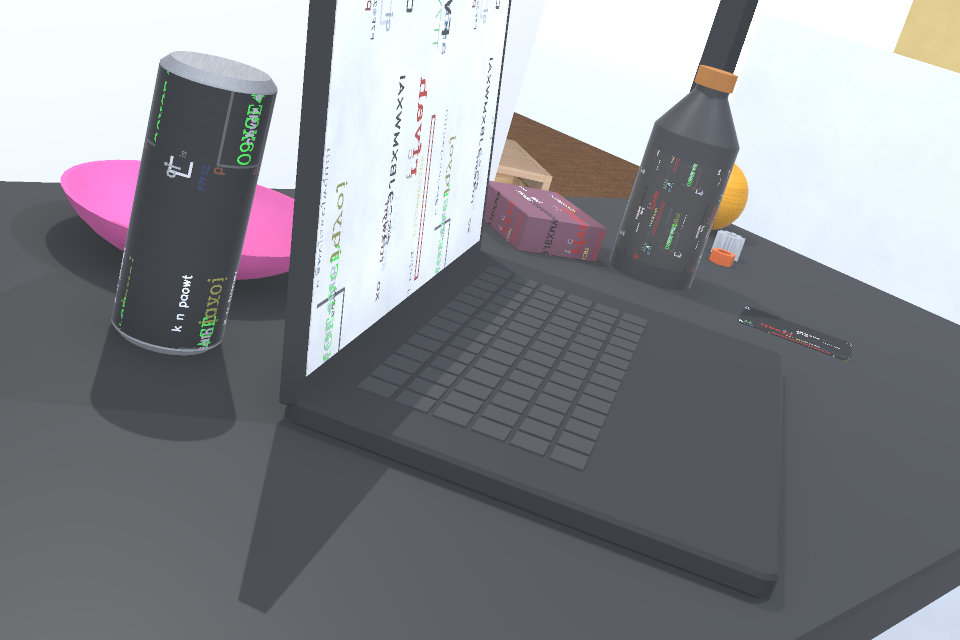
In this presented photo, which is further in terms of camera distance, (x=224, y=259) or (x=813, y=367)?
(x=813, y=367)

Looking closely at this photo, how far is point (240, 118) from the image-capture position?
0.52m

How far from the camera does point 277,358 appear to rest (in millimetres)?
586

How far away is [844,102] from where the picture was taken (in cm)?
121.0

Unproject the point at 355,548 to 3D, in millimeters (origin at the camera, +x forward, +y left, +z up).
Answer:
(442, 47, -85)

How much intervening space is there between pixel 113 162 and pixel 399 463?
1.030ft

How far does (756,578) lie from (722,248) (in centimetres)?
61.6

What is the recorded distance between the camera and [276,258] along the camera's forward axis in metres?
0.63

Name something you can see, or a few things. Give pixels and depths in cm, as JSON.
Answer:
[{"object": "can", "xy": [192, 202], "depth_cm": 52.6}, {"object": "gear", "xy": [729, 242], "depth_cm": 106.7}]

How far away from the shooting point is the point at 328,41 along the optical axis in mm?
477

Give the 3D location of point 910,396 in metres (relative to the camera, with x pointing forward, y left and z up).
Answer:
(0.828, -0.302, -0.054)

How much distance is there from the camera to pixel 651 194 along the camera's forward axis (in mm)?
902

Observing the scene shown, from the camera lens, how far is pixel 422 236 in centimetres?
67.1

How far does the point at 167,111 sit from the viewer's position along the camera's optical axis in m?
0.52

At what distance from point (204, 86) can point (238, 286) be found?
17.6cm

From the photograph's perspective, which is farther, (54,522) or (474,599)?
(474,599)

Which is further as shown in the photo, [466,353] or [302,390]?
[466,353]

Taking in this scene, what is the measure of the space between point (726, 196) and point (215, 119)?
70.5cm
